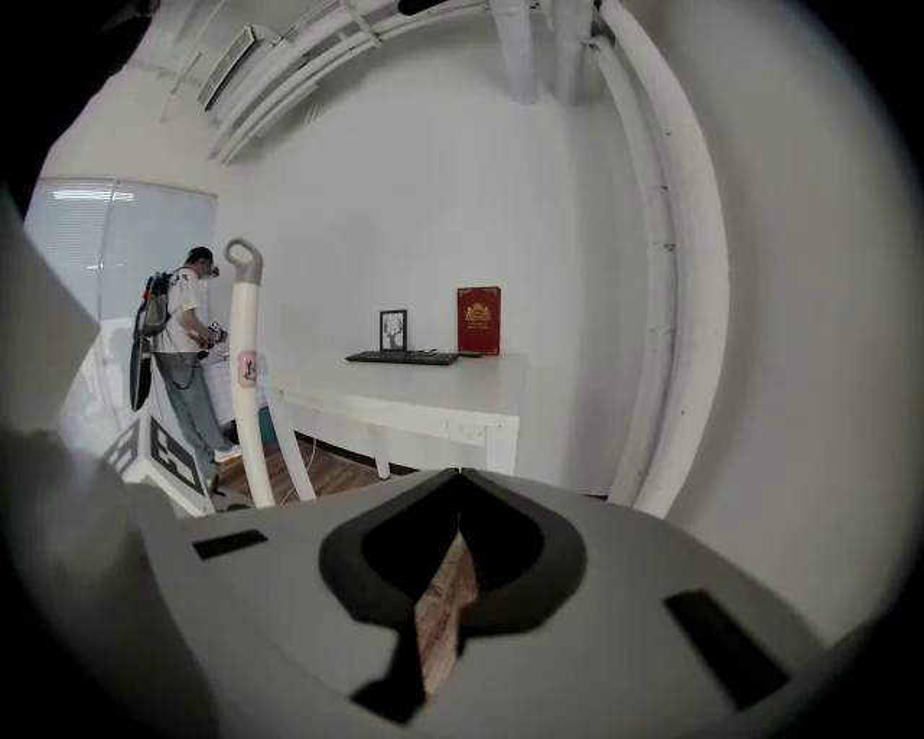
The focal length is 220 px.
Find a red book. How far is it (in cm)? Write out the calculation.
Location: (478, 318)
Edges: (456, 321), (500, 321)
Size in pixels = 500 - 456 = 44 px
Real size ~ 17.5 cm
Depth = focal length * real size / size in pixels = 220 * 17.5 / 44 = 87.5 cm
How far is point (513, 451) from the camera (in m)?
0.348
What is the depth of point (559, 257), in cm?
75.2
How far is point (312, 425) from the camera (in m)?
1.392
